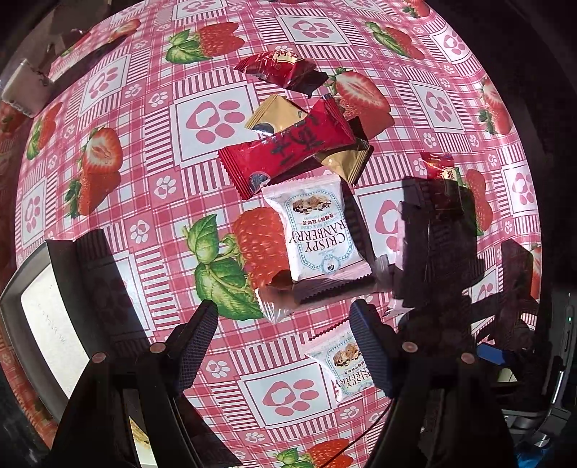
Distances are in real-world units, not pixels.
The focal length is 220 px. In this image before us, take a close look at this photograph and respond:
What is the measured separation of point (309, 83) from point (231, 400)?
0.30 m

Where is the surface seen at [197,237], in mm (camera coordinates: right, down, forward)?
(-65, -6, 160)

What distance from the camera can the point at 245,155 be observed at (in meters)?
0.16

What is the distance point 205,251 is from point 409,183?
0.19 meters

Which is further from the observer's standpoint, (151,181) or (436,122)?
(436,122)

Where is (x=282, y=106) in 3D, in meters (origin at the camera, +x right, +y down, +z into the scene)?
(-0.001, -0.120, 0.165)

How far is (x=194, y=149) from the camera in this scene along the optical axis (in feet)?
0.52

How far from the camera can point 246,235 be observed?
0.16 meters

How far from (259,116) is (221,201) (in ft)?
0.26

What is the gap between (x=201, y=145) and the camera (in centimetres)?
15.9

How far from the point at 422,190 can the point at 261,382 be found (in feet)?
0.76

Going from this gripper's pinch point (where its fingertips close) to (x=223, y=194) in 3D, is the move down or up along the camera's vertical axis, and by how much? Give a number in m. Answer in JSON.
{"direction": "up", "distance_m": 0.073}

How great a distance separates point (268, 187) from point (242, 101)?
0.09m

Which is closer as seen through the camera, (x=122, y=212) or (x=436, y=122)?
(x=122, y=212)

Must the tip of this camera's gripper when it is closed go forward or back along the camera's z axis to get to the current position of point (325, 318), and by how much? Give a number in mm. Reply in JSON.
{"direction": "forward", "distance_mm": 40}

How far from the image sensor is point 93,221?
0.481ft

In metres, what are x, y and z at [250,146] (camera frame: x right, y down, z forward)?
(-0.026, -0.078, 0.162)

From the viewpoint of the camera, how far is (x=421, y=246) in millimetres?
180

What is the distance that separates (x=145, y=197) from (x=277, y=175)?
0.11 metres

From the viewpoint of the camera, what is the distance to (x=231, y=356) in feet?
0.53

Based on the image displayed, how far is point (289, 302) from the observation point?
0.17 metres

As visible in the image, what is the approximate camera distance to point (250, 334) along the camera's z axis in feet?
0.54

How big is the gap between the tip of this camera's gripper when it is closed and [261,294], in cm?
3.7

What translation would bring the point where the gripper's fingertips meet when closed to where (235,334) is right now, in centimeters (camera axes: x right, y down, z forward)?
(-3.8, 3.6, 3.2)
